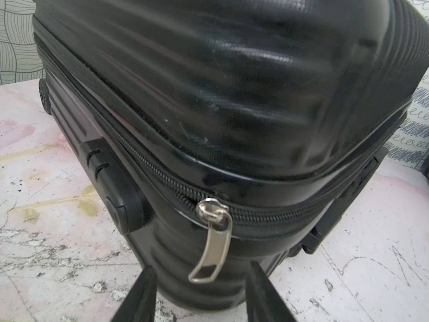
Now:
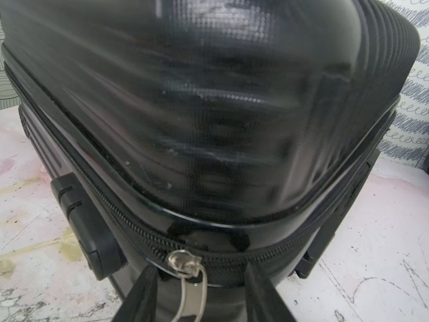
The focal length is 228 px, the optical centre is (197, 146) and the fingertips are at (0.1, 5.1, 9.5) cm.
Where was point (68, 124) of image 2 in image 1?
[103, 89]
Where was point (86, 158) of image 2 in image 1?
[119, 120]
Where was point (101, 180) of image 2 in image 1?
[135, 139]
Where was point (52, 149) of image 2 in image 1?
[77, 116]
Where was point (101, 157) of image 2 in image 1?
[138, 117]
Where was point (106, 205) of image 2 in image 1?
[140, 161]
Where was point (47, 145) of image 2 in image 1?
[71, 113]
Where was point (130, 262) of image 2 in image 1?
[157, 215]
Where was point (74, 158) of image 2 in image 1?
[108, 120]
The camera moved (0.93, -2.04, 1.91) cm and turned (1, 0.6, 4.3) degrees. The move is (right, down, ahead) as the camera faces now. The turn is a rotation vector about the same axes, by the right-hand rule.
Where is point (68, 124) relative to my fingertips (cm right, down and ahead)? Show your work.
Same point in image 1: (103, 89)
Lens distortion: small, but non-square pixels can throw off triangulation
Depth by eye ≈ 14.2 cm
Right of the camera = (x − centre x) × depth ÷ focal length = (68 − 197) × 14.2 ÷ 228 = -8.0 cm
Down from the camera = (y − centre y) × depth ÷ focal length = (124 − 146) × 14.2 ÷ 228 = -1.4 cm
From the fingertips = (right, down, depth) − fingertips = (-8.0, -1.4, 14.2) − (0.1, 5.1, 9.5) = (-8.1, -6.5, 4.7) cm
Between the fingers? no
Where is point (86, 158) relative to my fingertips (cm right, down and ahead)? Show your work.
Same point in image 1: (119, 120)
Lens distortion: small, but non-square pixels can throw off triangulation
Depth by eye ≈ 13.3 cm
Right of the camera = (x − centre x) × depth ÷ focal length = (86 − 197) × 13.3 ÷ 228 = -6.5 cm
Down from the camera = (y − centre y) × depth ÷ focal length = (158 − 146) × 13.3 ÷ 228 = 0.7 cm
From the fingertips = (right, down, depth) − fingertips = (-6.5, 0.7, 13.3) − (0.1, 5.1, 9.5) = (-6.6, -4.4, 3.8) cm
Between the fingers? no
